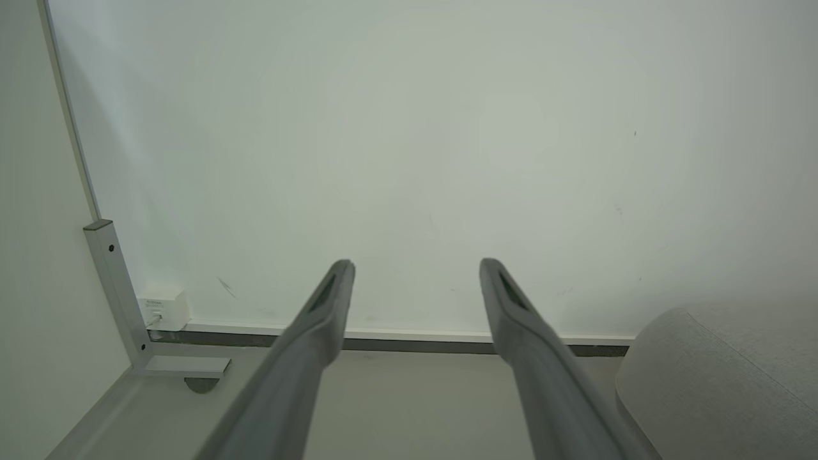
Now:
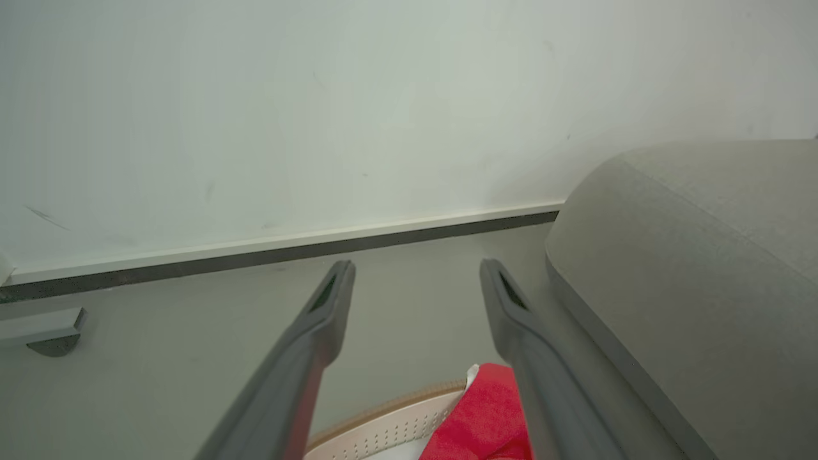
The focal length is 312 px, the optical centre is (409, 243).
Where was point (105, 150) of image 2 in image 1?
[281, 251]
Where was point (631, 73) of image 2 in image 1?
[700, 229]
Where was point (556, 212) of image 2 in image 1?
[626, 347]
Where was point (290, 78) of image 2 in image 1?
[412, 219]
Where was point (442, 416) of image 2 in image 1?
out of view
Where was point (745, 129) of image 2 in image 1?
out of view
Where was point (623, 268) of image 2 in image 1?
[688, 414]
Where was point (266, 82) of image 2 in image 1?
[395, 220]
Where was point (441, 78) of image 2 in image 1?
[524, 226]
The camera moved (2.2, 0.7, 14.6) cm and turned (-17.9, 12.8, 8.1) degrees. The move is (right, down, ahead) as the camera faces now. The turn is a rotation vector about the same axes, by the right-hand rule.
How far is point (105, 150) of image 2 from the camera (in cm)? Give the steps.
Same point in image 1: (281, 251)
Lens distortion: too large to triangulate
Depth by eye ≈ 45.8 cm
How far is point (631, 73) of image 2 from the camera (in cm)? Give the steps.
Same point in image 1: (700, 229)
Lens distortion: too large to triangulate
Depth by eye ≈ 65.9 cm
